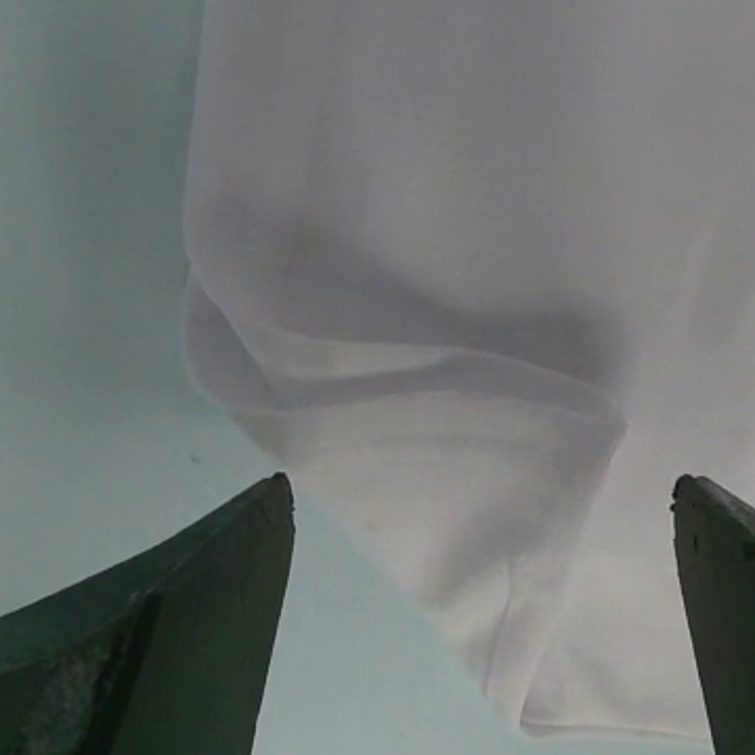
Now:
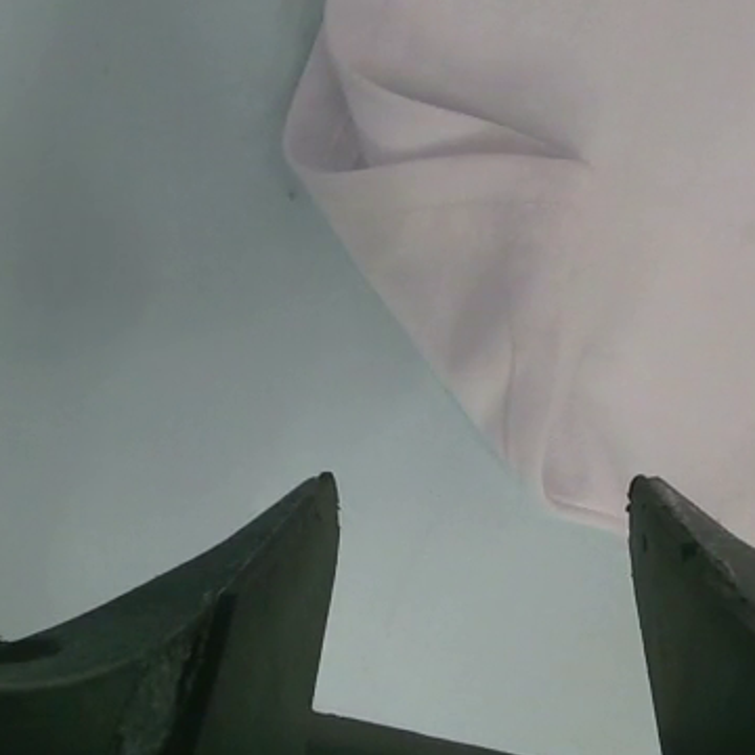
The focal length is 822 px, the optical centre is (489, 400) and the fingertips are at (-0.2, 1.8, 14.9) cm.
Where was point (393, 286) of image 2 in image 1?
[354, 522]
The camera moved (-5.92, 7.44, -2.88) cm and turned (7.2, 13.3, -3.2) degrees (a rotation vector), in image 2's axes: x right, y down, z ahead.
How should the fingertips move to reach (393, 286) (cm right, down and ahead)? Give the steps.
Same point in image 1: (354, 522)
Lens distortion: small
Corrected for the turn = (354, 522) rotated by (-7.2, -13.3, 3.2) degrees = (129, 629)
Parallax in y = 629 - 286 = 343 px
Pixels from centre = 629 - 400 = 229 px
Depth = (focal length * move down - pixels from centre * move ahead) / parallax = (822 * 7.44 - 229 * (-2.88)) / 343 = (6115.68 - (-659.52)) / 343 = 6775.2 / 343 = 19.8 cm
Right of the camera = (x - centre x) * depth / focal length = (393 - 489) * 19.8 / 822 = -2.3 cm
Down from the camera = (y - centre y) * depth / focal length = (286 - 400) * 19.8 / 822 = -2.7 cm
From the fingertips = (right, down, depth) - fingertips = (-2.3, -2.7, 19.8) - (-0.2, 1.8, 14.9) = (-2.1, -4.5, 4.9) cm
Is that point where the fingertips would close? no
